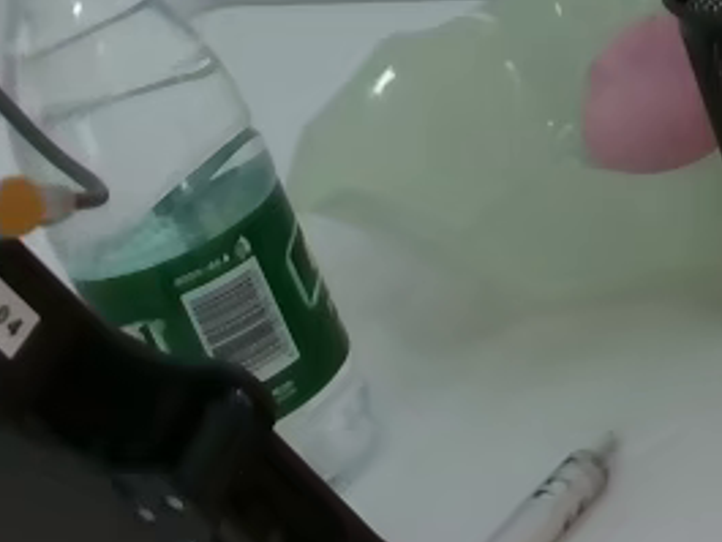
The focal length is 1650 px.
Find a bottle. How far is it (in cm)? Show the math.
Location: (194, 257)
Edge pixels: (53, 237), (263, 147)
Size in the image = √((263 - 53)² + (237 - 147)²) = 228 px
Physical size ≈ 5.7 cm
Distance from the camera = focal length × physical size / size in the image = 1650 × 5.7 / 228 = 41.2 cm
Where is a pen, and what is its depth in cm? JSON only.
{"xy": [576, 486], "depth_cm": 39.4}
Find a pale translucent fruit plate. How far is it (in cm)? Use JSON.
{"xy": [448, 148], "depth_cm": 58.3}
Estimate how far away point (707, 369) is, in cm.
43.8
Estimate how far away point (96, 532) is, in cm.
28.8
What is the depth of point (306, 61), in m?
0.852
